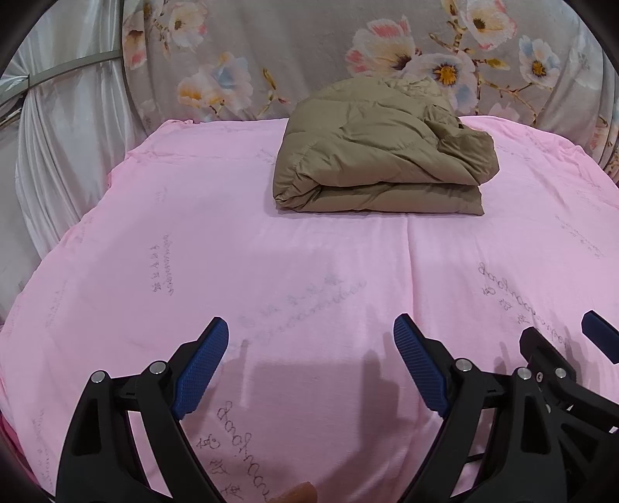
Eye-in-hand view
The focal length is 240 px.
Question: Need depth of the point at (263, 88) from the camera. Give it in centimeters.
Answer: It's roughly 53.6 cm from the lens.

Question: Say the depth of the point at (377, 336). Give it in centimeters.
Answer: That's 13.9 cm.

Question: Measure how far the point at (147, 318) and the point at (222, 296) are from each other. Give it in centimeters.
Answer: Approximately 7.7 cm.

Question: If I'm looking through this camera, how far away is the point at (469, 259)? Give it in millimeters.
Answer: 174 mm.

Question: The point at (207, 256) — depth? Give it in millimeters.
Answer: That's 222 mm.

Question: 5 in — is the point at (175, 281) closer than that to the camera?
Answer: No

